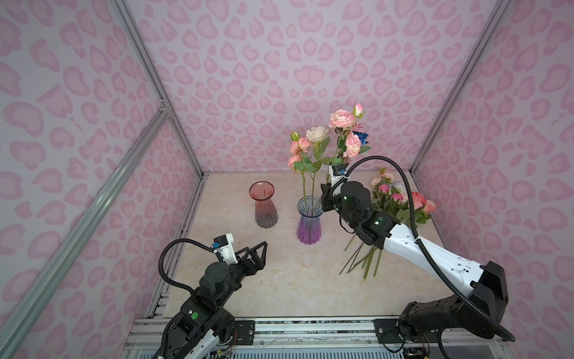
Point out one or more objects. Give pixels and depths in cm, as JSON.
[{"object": "left diagonal aluminium frame bar", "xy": [143, 142], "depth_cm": 78.6}, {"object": "red glass vase", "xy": [266, 216], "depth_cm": 93.9}, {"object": "aluminium base rail", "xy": [137, 333], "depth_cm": 77.8}]
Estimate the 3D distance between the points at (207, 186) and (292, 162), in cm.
63.2
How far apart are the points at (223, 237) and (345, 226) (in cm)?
57.3
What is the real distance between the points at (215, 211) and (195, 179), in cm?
30.0
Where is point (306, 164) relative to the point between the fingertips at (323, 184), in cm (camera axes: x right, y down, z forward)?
-5.9, -6.7, -0.3
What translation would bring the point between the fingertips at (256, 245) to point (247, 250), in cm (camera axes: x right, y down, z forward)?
-1.0, -0.9, -9.2
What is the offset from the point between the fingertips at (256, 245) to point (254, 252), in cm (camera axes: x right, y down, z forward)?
0.9, -0.5, -9.5
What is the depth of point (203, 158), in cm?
119.7
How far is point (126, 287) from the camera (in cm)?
75.6
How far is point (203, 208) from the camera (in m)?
1.100
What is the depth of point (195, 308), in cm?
54.1
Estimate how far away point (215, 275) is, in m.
0.539
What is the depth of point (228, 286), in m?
0.569
